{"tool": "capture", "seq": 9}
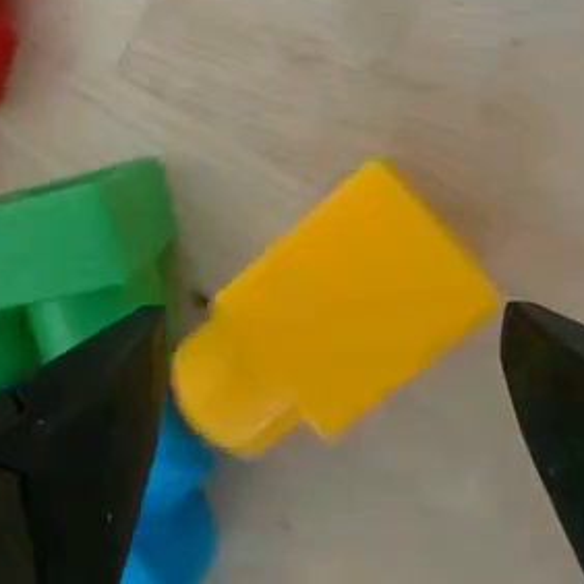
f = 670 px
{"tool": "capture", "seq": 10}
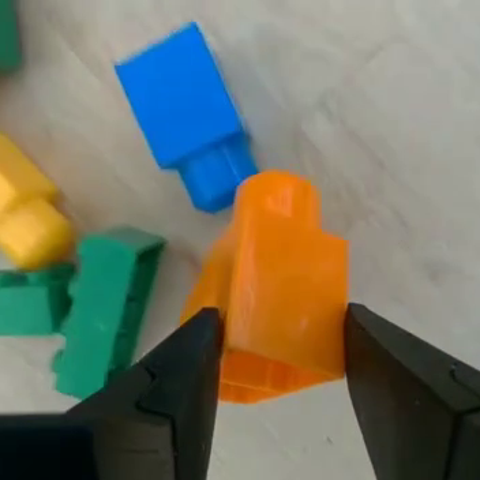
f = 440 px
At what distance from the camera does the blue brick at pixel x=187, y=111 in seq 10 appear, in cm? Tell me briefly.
The blue brick at pixel x=187, y=111 in seq 10 appears at a camera distance of 15.2 cm.

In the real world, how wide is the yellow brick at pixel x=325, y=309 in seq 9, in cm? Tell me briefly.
The yellow brick at pixel x=325, y=309 in seq 9 is approximately 3.3 cm in width.

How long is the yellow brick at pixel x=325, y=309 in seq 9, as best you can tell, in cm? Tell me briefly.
At full length, the yellow brick at pixel x=325, y=309 in seq 9 measures close to 6.0 cm.

